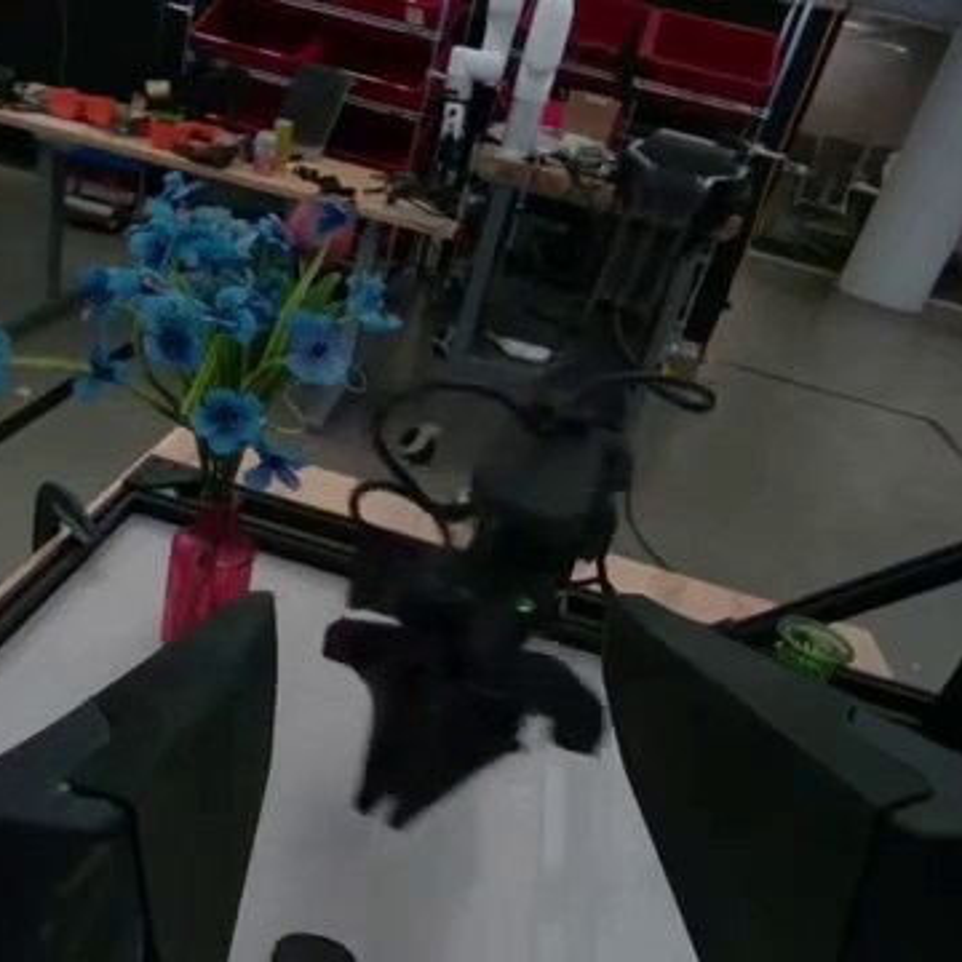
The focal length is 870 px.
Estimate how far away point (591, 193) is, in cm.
247.5
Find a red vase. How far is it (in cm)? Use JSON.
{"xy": [209, 578], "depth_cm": 60.8}
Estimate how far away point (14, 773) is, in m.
0.063
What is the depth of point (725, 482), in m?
3.250
